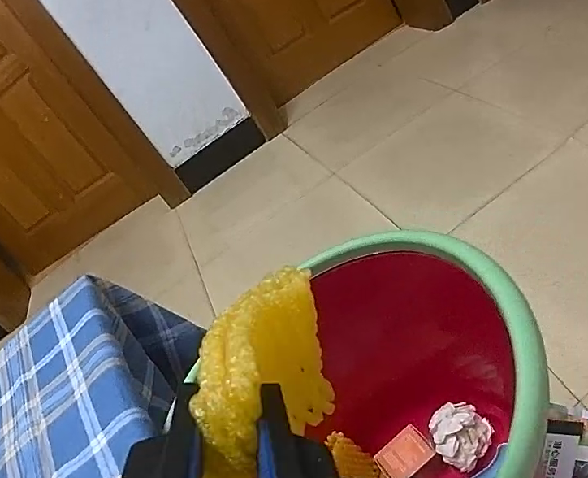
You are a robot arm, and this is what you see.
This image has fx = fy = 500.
The camera is separated from the point at <253, 29> by 1.91 meters.
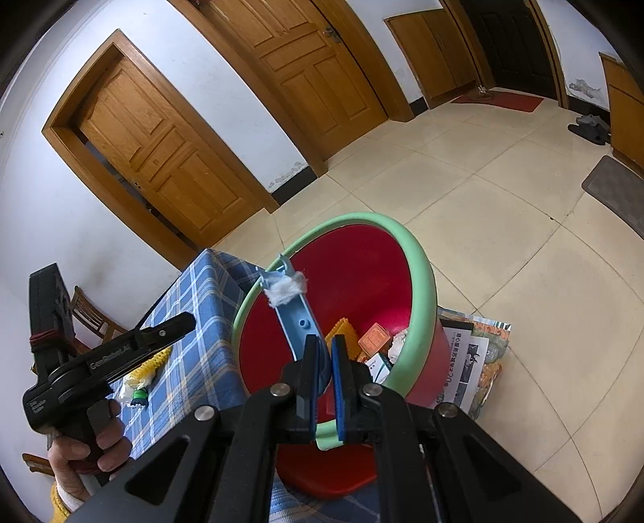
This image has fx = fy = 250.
The camera is separated from the point at <415, 328> by 0.16 meters.
